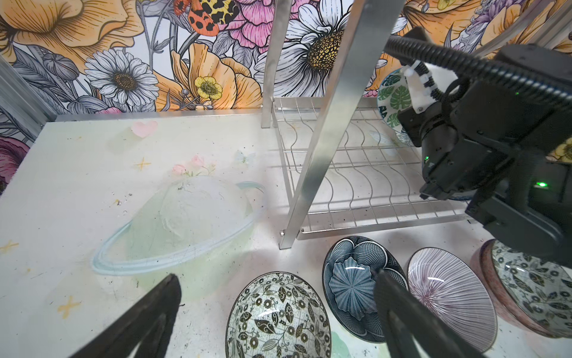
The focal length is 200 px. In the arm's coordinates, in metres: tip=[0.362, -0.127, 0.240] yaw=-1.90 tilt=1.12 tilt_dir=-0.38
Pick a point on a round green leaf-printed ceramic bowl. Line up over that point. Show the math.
Round green leaf-printed ceramic bowl: at (278, 323)
Spot straight below the gripper: (260, 320)
Gap right in the image: about 0.026 m
Gap up in the image: about -0.004 m
Image right, in the arm's axes = (cos(yaw), sin(yaw)) = (cos(-1.90), sin(-1.90)) = (-0.323, -0.946)
Image up, in the arm's axes = (-sin(yaw), cos(yaw)) = (0.946, -0.323)
Move = gap right * image right + gap up * image up = 0.026 * (-0.323, -0.946) + (-0.004) * (0.946, -0.323) = (-0.012, -0.023) m
Target = tip + move = (0.362, -0.127) + (-0.012, -0.023) = (0.350, -0.150) m
Length of the move = sqrt((-0.012)^2 + (-0.023)^2) = 0.026 m
Lined up before moving (within 0.02 m)? 0.026 >= 0.02, so no
